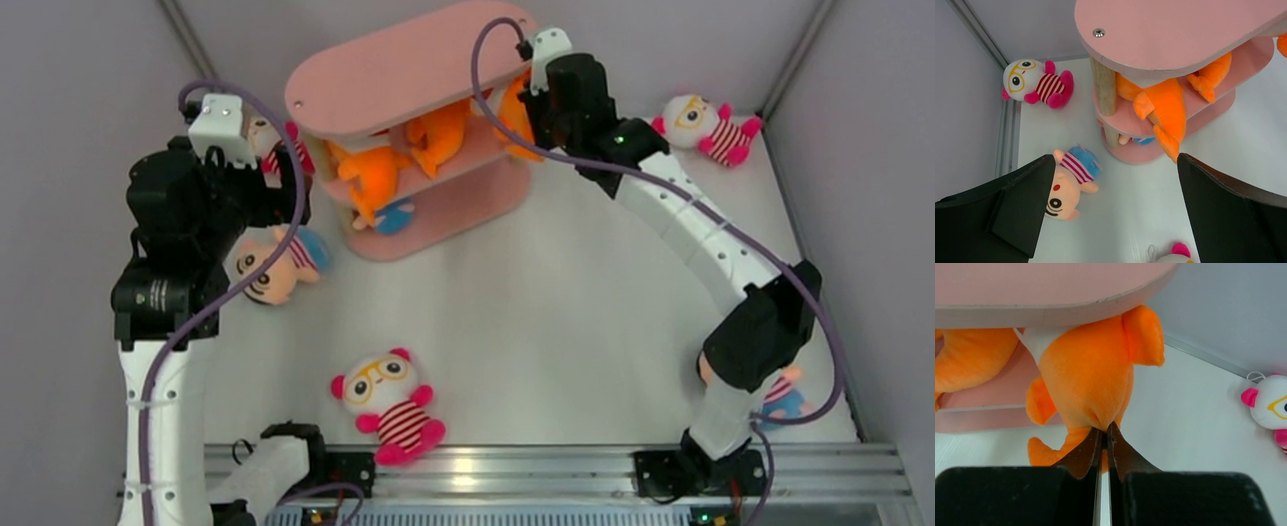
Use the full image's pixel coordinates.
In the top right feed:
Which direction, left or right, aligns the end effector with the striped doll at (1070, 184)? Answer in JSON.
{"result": "left"}
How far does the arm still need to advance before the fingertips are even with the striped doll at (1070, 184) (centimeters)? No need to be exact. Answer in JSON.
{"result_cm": 12}
